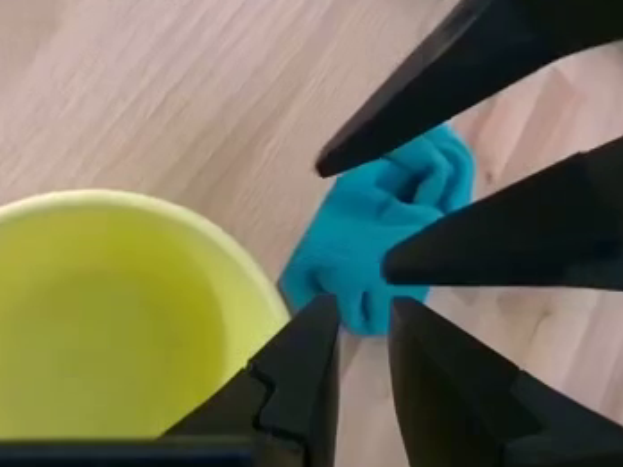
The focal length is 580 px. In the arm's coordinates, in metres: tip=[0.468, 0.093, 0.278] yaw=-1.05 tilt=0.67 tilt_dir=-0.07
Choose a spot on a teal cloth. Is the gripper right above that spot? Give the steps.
Teal cloth: at (405, 188)
Where the gripper would land: (215, 326)
Gap right in the picture ≈ 0.147 m
Gap up in the picture ≈ 0.087 m
Picture right, in the arm's axes = (cos(yaw), sin(yaw)) = (cos(-1.05), sin(-1.05)) = (0.498, -0.867)
Picture up, in the arm's axes = (-sin(yaw), cos(yaw)) = (0.867, 0.498)
Move = gap right × picture right + gap up × picture up = 0.147 × (0.498, -0.867) + 0.087 × (0.867, 0.498) = (0.149, -0.084) m
Target = tip + move = (0.468, 0.093) + (0.149, -0.084) = (0.617, 0.009) m
Length of the move = √(0.149² + (-0.084)²) = 0.171 m
Lined up (within 0.02 m)? 0.171 ≥ 0.02, so no
